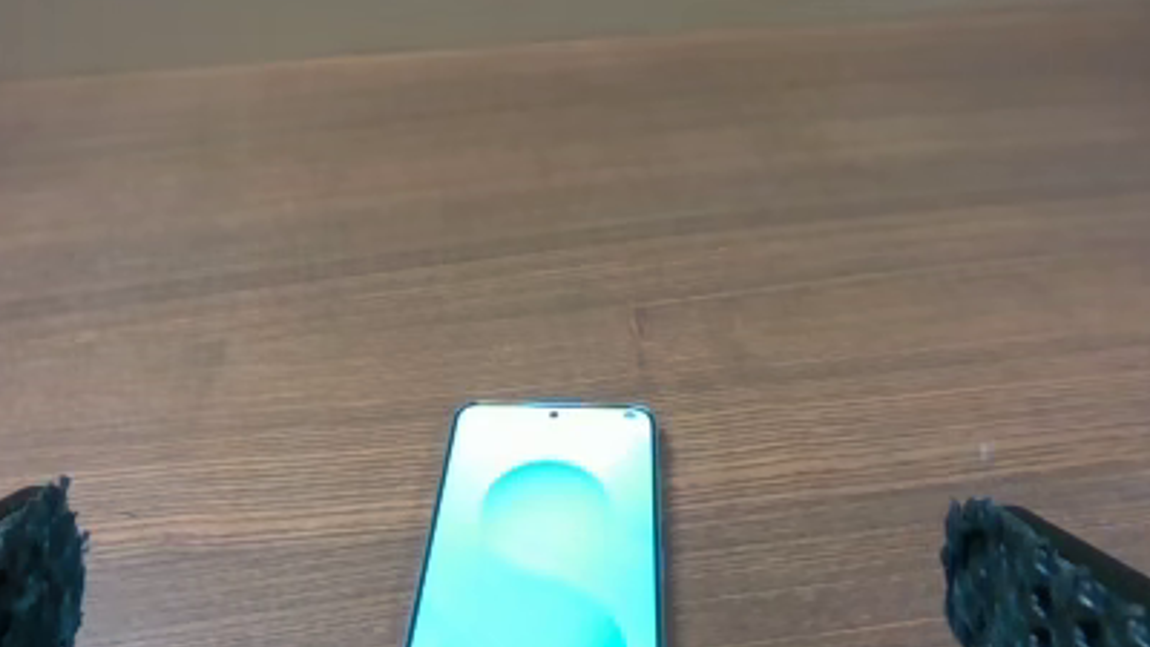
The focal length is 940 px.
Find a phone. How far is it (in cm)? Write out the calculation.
Location: (539, 605)
Edges: (424, 566), (662, 566)
Apparent size = 662 − 424 = 238 px
True size ≈ 7.0 cm
Depth = focal length × true size ÷ apparent size = 940 × 7.0 ÷ 238 = 27.6 cm
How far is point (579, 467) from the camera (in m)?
0.302
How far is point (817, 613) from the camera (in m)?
0.261
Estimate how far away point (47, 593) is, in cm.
8.8
